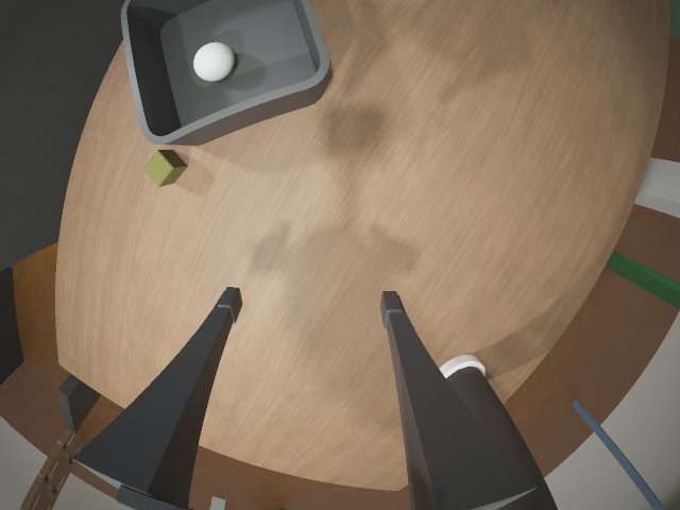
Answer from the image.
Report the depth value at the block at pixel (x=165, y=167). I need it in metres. 0.246 metres
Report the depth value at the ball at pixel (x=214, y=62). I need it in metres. 0.213 metres
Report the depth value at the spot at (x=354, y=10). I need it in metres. 0.241 metres
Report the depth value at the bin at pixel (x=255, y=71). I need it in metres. 0.255 metres
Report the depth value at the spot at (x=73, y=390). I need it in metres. 0.707 metres
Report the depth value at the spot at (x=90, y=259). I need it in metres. 0.303 metres
